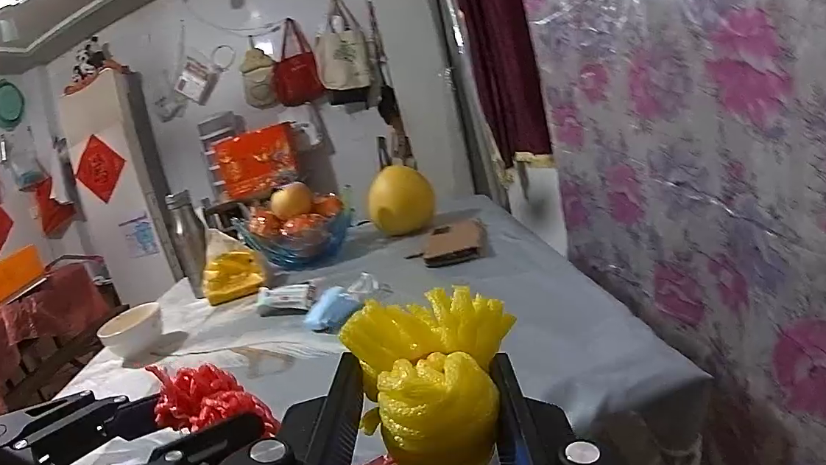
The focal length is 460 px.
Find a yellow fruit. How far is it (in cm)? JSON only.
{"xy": [400, 198], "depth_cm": 83.4}
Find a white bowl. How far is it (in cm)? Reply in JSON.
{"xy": [134, 331], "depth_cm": 56.9}
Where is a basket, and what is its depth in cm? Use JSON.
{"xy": [285, 254], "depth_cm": 82.6}
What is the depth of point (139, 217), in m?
2.43
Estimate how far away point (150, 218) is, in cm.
244.6
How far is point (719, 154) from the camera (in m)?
0.39
